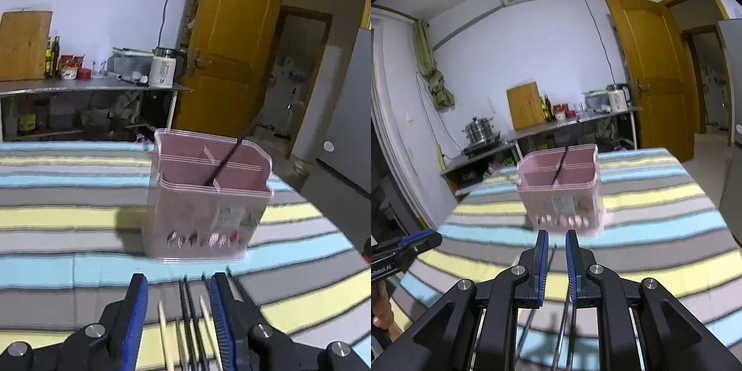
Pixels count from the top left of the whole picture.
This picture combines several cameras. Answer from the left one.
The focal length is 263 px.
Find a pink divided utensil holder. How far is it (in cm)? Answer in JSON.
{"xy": [209, 201], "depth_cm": 29.2}
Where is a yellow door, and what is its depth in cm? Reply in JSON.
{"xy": [236, 48], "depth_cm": 159.6}
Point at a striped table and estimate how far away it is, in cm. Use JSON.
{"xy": [11, 219], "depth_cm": 32.5}
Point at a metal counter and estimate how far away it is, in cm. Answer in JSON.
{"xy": [85, 84], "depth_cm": 118.3}
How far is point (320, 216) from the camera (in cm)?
49.5
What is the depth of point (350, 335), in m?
0.272
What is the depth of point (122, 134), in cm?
150.9
